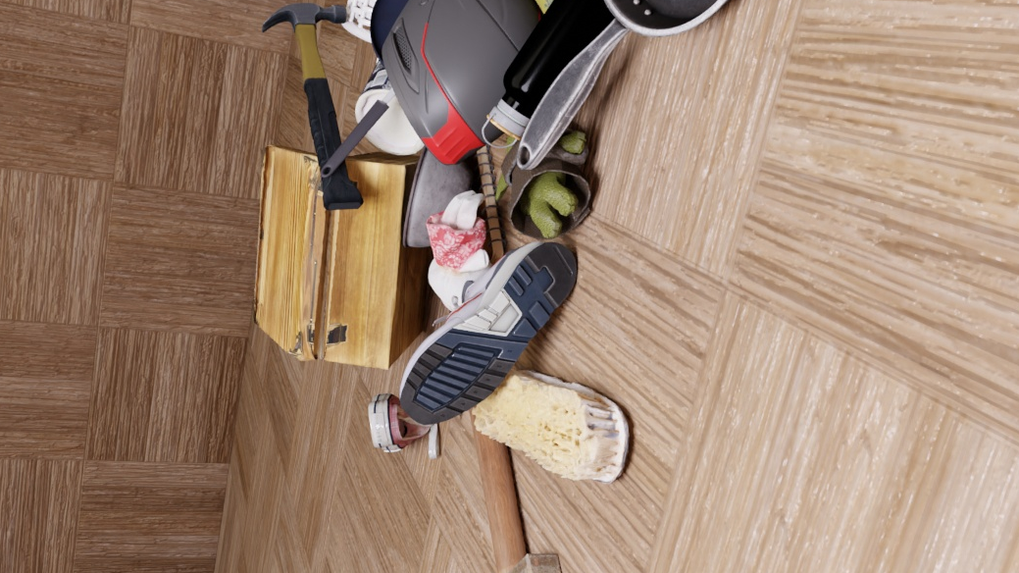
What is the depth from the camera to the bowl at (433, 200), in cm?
115.5
